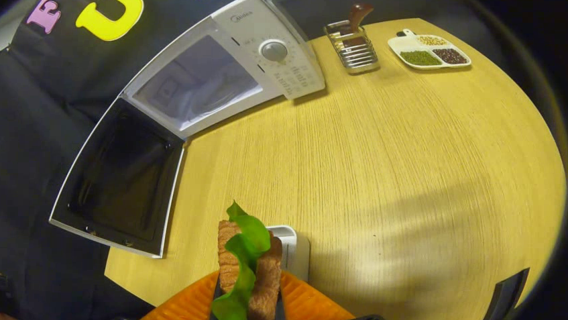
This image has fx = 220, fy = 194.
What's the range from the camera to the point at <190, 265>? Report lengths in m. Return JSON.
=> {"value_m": 0.296}
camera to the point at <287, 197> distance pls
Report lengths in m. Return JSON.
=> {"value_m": 0.299}
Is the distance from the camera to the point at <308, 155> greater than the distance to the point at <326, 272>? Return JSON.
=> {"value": true}
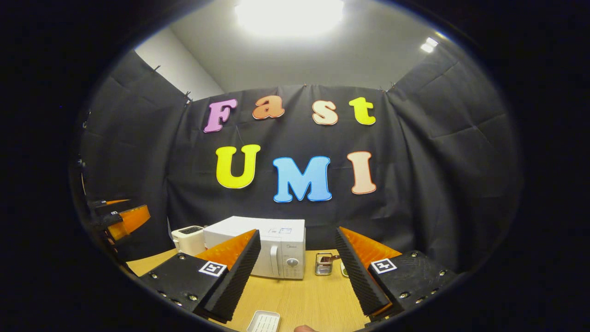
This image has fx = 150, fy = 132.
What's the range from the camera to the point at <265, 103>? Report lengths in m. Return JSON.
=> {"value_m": 0.975}
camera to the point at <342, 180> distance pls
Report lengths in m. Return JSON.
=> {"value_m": 0.841}
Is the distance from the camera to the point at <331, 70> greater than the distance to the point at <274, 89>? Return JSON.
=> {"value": true}
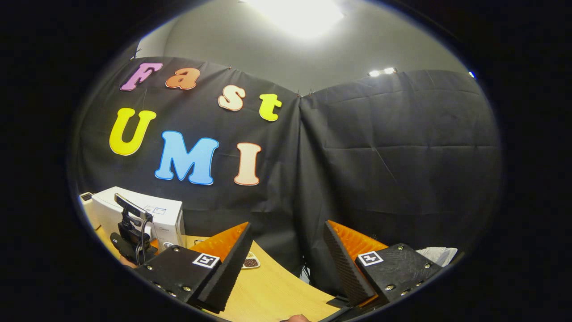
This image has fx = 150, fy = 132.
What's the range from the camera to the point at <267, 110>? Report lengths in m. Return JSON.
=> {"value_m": 0.984}
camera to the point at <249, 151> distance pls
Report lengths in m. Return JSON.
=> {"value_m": 0.882}
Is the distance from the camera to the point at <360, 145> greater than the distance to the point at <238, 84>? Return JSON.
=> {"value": false}
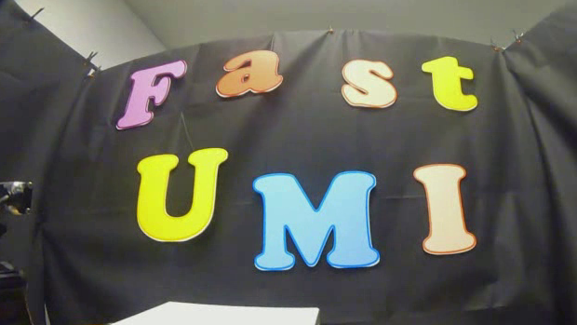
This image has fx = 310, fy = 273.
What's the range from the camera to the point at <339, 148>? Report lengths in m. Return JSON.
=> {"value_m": 0.858}
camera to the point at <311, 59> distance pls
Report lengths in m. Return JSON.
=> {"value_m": 1.011}
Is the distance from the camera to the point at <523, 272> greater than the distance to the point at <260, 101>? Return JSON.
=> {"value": false}
